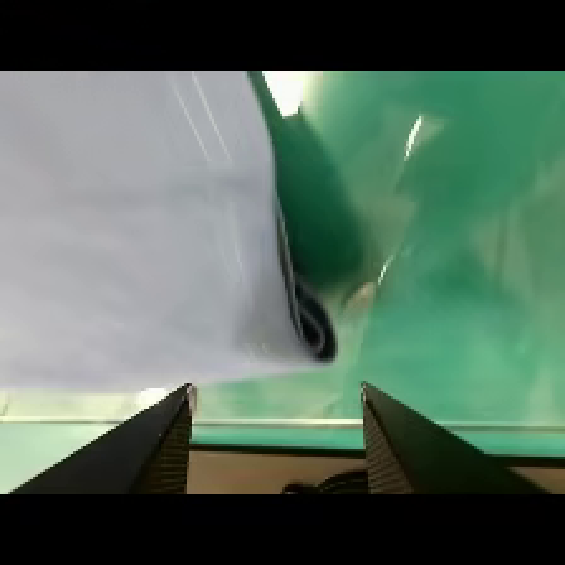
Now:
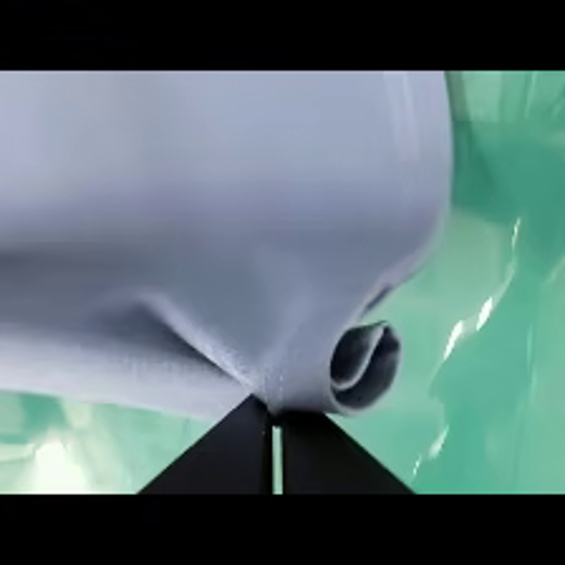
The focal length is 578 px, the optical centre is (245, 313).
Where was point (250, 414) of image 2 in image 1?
on the gripper
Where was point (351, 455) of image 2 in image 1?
on the gripper
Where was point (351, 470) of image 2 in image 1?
on the gripper
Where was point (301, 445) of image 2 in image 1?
on the gripper
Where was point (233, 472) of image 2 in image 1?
on the gripper
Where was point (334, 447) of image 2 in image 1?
on the gripper
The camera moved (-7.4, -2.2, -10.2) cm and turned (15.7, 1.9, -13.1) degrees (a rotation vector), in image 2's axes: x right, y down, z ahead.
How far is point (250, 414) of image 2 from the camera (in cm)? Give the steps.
In image 1: it moves with the camera, so can't triangulate
Depth ≈ 14.0 cm
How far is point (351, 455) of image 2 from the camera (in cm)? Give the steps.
In image 1: it moves with the camera, so can't triangulate
Depth ≈ 11.8 cm
